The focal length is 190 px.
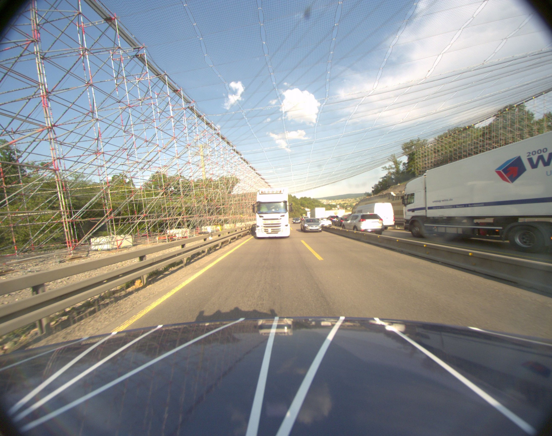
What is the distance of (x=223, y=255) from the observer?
903 cm

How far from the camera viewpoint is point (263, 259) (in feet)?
25.3

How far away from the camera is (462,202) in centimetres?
903

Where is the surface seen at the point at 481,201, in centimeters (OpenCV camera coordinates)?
(859, -79, 814)

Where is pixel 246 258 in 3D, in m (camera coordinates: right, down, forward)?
(-1.30, 1.61, 8.17)

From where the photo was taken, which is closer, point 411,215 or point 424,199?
point 424,199

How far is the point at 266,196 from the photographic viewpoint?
13.7m

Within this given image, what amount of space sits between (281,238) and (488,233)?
1135 centimetres

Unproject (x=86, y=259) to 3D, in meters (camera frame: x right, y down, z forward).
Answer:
(-10.55, 2.16, 10.73)

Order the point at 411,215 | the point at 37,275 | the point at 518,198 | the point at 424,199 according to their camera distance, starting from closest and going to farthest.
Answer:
1. the point at 518,198
2. the point at 37,275
3. the point at 424,199
4. the point at 411,215

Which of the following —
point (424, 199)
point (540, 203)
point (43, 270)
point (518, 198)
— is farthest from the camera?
point (424, 199)

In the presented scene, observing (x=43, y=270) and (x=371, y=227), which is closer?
(x=43, y=270)

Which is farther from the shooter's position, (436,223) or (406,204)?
(406,204)

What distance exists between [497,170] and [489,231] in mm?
2398

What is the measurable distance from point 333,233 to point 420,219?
6786 mm

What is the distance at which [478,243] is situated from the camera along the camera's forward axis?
9896 mm

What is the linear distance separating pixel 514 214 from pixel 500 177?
1.49 m

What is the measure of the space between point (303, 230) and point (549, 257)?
14939mm

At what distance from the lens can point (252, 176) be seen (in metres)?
54.7

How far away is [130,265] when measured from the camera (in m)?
4.18

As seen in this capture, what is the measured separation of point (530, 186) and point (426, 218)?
16.2ft

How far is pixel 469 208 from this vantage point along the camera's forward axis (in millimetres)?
8700

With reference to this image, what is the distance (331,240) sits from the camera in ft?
42.9
